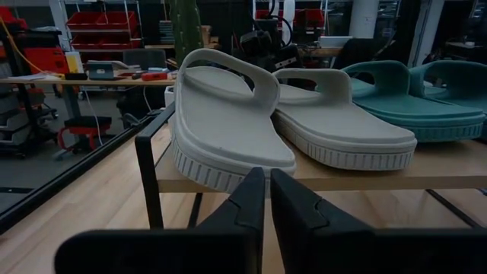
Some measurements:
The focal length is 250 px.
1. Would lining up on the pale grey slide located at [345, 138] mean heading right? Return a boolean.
true
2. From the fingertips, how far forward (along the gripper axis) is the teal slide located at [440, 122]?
14.0 centimeters
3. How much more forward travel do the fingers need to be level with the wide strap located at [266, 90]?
16.6 centimeters
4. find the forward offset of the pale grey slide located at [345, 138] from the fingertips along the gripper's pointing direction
9.9 centimeters
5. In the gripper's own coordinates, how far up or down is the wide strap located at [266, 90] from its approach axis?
up by 1.5 centimeters
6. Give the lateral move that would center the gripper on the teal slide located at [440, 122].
right by 18.5 centimeters
